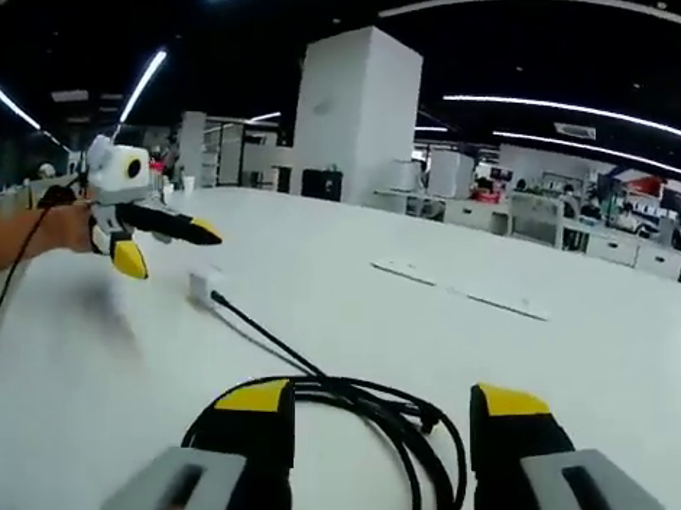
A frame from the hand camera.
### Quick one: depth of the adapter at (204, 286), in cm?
32 cm

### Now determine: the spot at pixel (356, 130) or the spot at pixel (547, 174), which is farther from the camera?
the spot at pixel (547, 174)

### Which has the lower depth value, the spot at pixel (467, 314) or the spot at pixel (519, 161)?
the spot at pixel (467, 314)

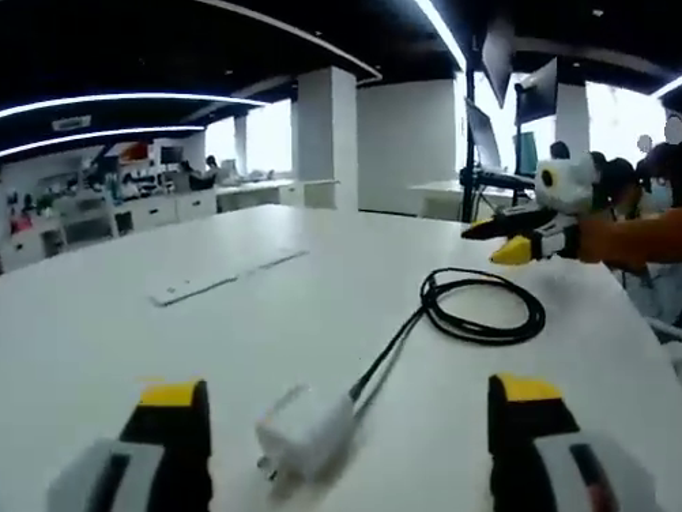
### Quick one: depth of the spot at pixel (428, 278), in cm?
36 cm

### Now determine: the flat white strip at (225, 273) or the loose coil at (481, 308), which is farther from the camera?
the flat white strip

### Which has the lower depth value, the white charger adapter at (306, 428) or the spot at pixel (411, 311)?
the white charger adapter at (306, 428)

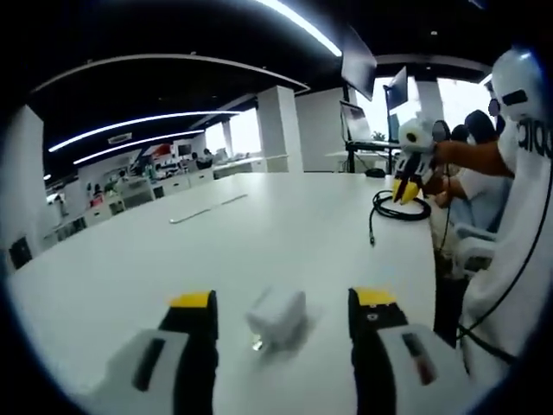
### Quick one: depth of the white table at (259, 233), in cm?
35 cm

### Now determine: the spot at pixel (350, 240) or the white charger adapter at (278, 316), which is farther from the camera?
the spot at pixel (350, 240)

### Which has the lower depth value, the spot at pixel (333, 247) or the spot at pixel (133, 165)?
the spot at pixel (333, 247)

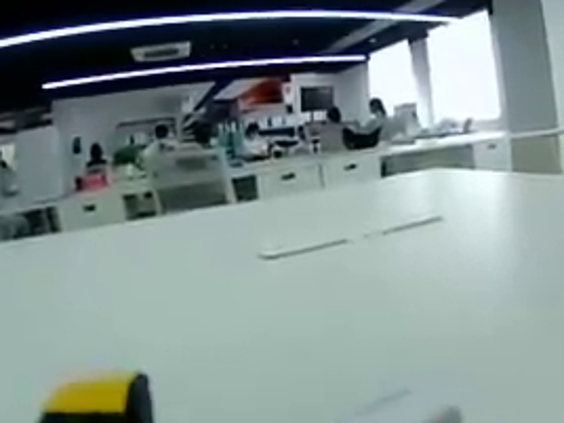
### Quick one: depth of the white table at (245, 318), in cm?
42 cm

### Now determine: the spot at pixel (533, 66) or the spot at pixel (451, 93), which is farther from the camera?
the spot at pixel (451, 93)

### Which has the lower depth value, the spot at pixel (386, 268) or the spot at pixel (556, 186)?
the spot at pixel (386, 268)

